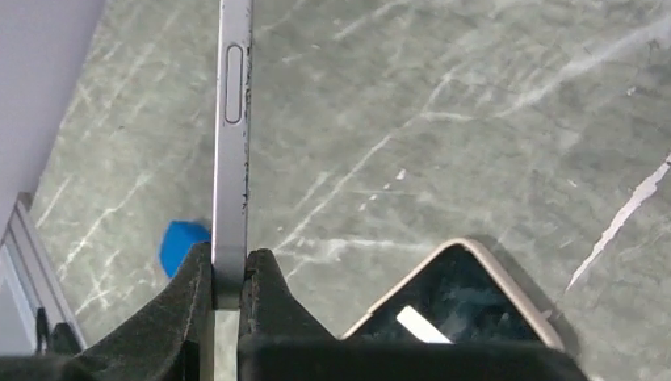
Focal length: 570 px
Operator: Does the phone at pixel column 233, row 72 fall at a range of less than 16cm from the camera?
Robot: Yes.
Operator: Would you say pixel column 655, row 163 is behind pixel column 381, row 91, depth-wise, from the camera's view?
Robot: No.
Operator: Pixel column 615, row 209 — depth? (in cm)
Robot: 25.5cm.
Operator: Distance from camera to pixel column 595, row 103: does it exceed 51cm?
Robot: No.
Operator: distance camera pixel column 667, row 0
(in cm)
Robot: 25.0cm.
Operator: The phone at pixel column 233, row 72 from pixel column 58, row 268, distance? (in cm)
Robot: 54.7cm.
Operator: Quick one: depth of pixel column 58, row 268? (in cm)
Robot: 57.9cm.
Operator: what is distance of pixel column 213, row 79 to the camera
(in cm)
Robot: 43.6cm.
